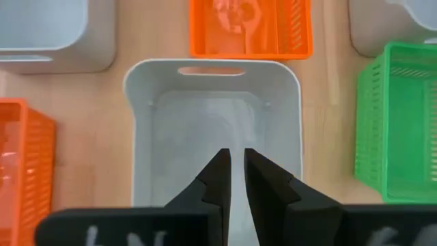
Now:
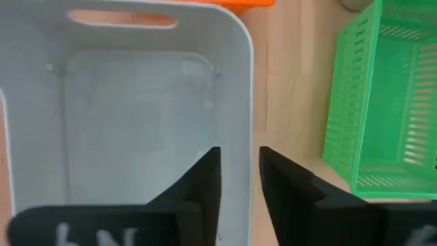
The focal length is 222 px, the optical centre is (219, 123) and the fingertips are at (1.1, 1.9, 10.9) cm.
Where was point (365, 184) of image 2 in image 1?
[395, 194]
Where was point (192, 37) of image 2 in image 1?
[250, 81]
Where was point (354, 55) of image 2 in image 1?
[372, 90]
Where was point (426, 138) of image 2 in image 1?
out of view
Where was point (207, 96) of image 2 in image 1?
[257, 125]
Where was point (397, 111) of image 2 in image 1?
[418, 135]
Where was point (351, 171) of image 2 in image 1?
[381, 183]
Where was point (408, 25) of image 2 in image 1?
[416, 66]
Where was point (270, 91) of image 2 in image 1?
[306, 120]
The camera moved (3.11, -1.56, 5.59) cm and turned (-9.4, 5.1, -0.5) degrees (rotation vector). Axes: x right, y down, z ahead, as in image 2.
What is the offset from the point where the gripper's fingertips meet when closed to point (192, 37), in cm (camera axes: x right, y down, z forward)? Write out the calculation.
Same point in image 1: (250, 81)
Lens distortion: small
Corrected for the turn = (250, 81) rotated by (9.4, -5.1, 0.5) degrees = (232, 42)
Shift in x = 232 - 192 = 40 px
Pixels from centre = 232 - 219 = 13 px
Depth = (focal length * move right - pixels from centre * move ahead) / shift = (222 * 3.11 - 13 * 5.59) / 40 = (690.42 - 72.67) / 40 = 617.75 / 40 = 15.4 cm
Right of the camera = (x - centre x) * depth / focal length = (192 - 219) * 15.4 / 222 = -1.9 cm
Down from the camera = (y - centre y) * depth / focal length = (37 - 123) * 15.4 / 222 = -6.0 cm
From the fingertips = (right, down, depth) - fingertips = (-1.9, -6.0, 15.4) - (1.1, 1.9, 10.9) = (-3.0, -7.9, 4.5) cm
Between the fingers? no
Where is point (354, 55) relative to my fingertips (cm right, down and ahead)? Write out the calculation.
Same point in image 1: (372, 90)
Lens distortion: small
Corrected for the turn = (372, 90) rotated by (9.4, -5.1, 0.5) degrees = (350, 56)
Shift in x = 350 - 354 = -4 px, too small to triangulate
Depth by eye ≈ 17.7 cm
Right of the camera ≈ 10.9 cm
Down from the camera ≈ -5.6 cm
From the fingertips = (right, down, depth) - fingertips = (10.9, -5.6, 17.7) - (1.1, 1.9, 10.9) = (9.8, -7.5, 6.8) cm
Between the fingers? no
